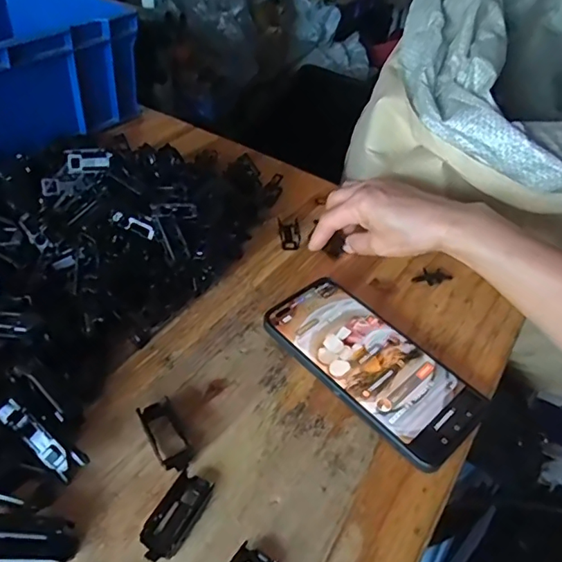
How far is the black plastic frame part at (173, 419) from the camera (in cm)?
33.5
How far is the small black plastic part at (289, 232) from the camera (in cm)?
50.1
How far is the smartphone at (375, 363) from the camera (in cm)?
38.1
